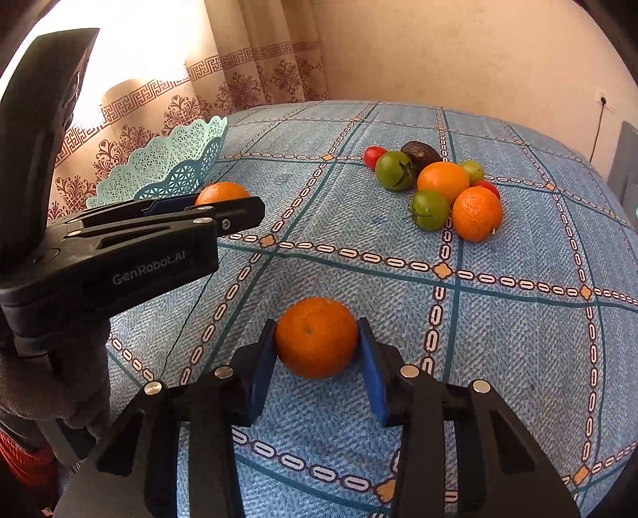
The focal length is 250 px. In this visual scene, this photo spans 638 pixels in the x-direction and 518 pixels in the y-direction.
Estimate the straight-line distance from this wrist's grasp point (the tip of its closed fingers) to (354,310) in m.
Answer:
0.024

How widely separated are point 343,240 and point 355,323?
78mm

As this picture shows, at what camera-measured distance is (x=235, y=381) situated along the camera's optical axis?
73 mm

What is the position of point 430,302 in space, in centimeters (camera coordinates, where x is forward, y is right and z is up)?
(13.1, 6.7, -2.3)

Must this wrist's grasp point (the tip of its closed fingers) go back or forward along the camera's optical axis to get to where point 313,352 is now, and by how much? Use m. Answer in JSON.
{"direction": "back", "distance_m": 0.032}

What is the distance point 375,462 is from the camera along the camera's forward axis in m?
0.083

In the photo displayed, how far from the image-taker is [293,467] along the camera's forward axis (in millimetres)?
87

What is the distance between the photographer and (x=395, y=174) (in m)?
0.184

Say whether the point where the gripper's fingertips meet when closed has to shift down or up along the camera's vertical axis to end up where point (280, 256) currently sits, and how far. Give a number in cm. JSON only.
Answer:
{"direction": "up", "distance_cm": 4.1}

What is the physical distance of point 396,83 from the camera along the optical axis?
890 millimetres

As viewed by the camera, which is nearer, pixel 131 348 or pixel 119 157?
pixel 131 348

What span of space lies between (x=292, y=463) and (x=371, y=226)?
0.529ft

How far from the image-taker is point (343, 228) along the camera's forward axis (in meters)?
0.181

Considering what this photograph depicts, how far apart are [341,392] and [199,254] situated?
9.2 centimetres

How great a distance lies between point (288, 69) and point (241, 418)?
98.5 centimetres

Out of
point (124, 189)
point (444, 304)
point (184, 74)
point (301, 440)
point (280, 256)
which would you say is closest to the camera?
point (301, 440)

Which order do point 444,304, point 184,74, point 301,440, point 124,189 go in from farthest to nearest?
point 184,74 > point 124,189 > point 444,304 > point 301,440

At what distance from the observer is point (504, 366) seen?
0.095 metres

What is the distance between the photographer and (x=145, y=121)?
411 millimetres

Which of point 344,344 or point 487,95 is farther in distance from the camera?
point 487,95

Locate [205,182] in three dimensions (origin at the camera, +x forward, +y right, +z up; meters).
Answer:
(0.268, -0.137, 0.099)

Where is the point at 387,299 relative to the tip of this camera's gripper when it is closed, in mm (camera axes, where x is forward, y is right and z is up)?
(9, 40, 16)

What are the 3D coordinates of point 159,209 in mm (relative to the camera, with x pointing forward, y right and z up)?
(132, -101, 35)

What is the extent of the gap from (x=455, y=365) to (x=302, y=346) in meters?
0.081

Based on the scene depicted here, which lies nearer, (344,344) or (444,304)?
(344,344)

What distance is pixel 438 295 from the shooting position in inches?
5.24

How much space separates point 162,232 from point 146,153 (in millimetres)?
357
